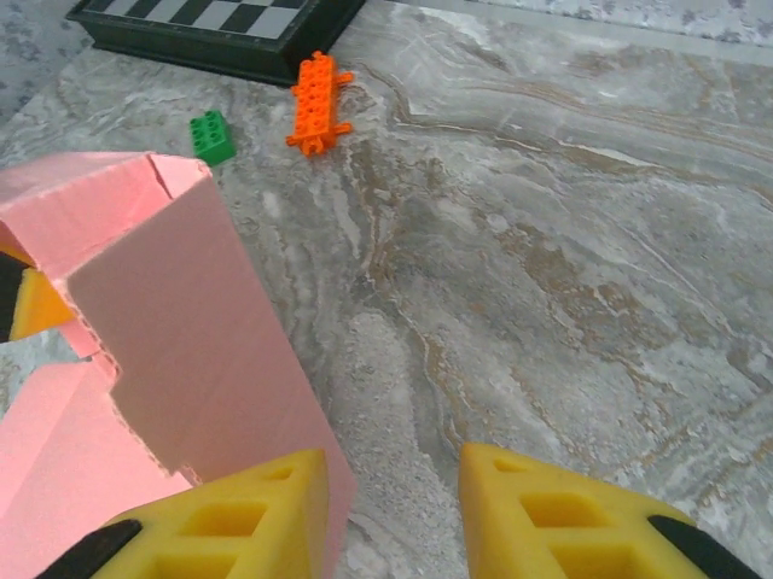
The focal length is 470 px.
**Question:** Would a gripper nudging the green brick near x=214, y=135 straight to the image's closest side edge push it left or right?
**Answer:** left

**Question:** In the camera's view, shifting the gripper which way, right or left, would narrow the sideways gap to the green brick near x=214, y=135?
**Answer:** left

